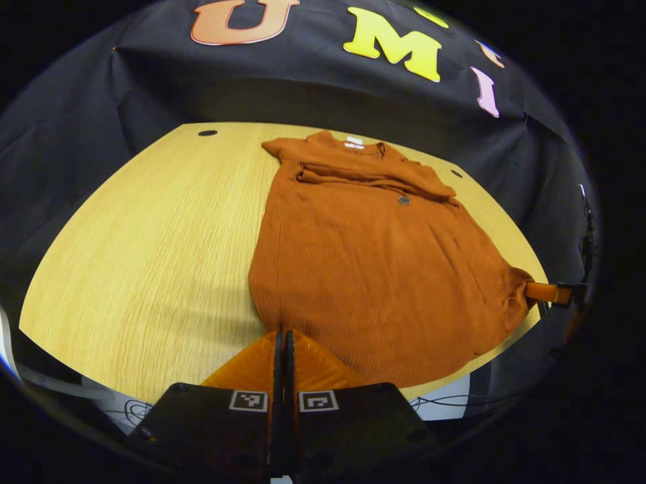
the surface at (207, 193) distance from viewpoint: 251 mm.
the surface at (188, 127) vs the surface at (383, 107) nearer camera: The surface at (188, 127).
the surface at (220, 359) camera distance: 119 mm.
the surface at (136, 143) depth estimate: 456 mm.
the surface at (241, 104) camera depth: 484 mm.
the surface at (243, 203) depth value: 250 mm.
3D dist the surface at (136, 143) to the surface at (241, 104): 406 mm.
